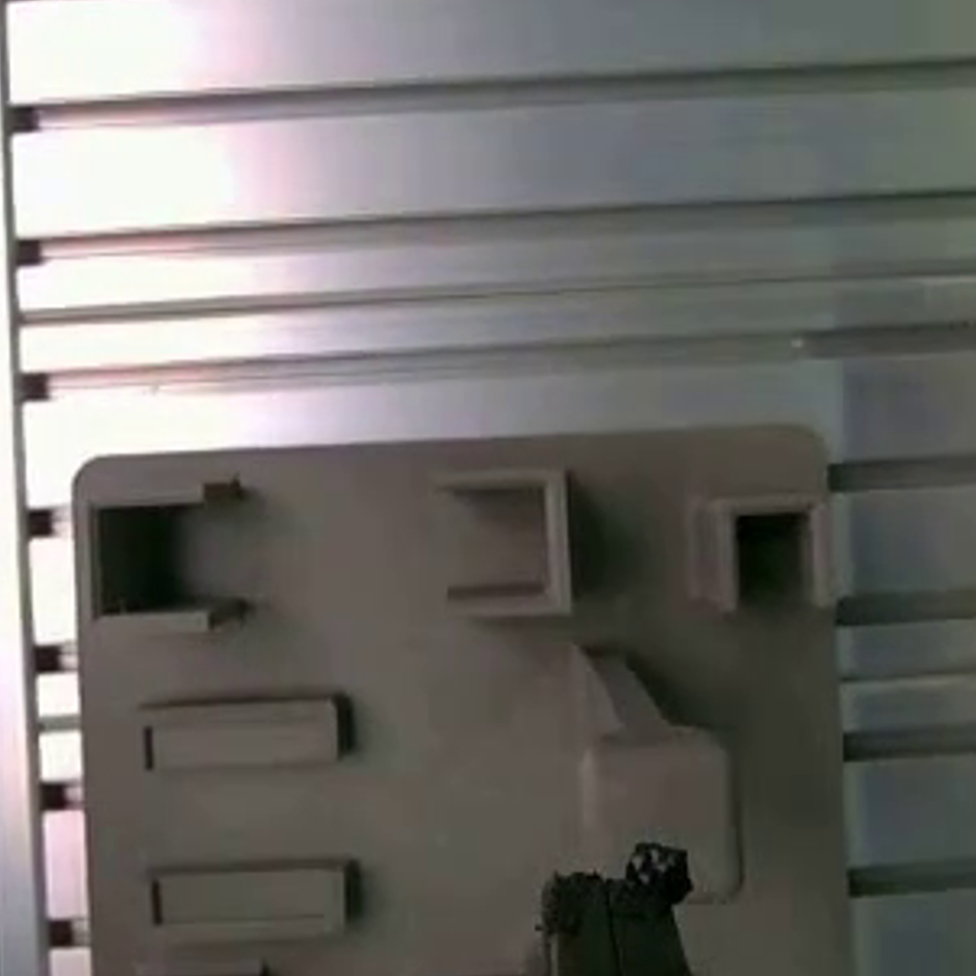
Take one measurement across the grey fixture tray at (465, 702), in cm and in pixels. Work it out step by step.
Real size ≈ 21.9 cm
Edges: (81, 781), (842, 739)
Size in pixels = √((842 - 81)² + (781 - 739)²) = 762 px
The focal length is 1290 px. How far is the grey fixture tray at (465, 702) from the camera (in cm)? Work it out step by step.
Depth = focal length × real size / size in pixels = 1290 × 21.9 / 762 = 37.1 cm
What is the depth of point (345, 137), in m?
0.380
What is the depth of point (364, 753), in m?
0.368
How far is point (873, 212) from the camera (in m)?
0.383
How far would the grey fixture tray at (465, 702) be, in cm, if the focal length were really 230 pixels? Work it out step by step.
Depth = focal length × real size / size in pixels = 230 × 21.9 / 762 = 6.6 cm
